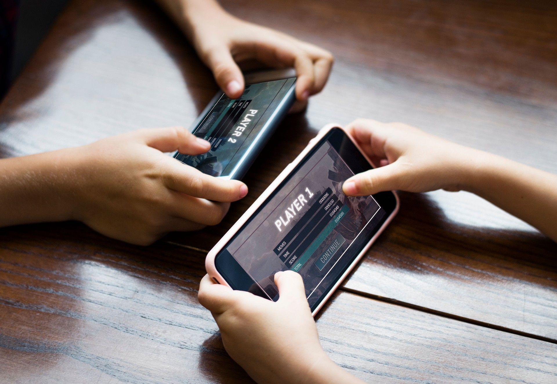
nearer item, the surface at (261, 316) vs the surface at (95, 170) = surface at (261, 316)
camera-to-pink phone case at (267, 194) distance (millimetres) = 376
the surface at (93, 169) distance from lens (millimetres) = 402
depth to the surface at (463, 234) (millimetres) = 431
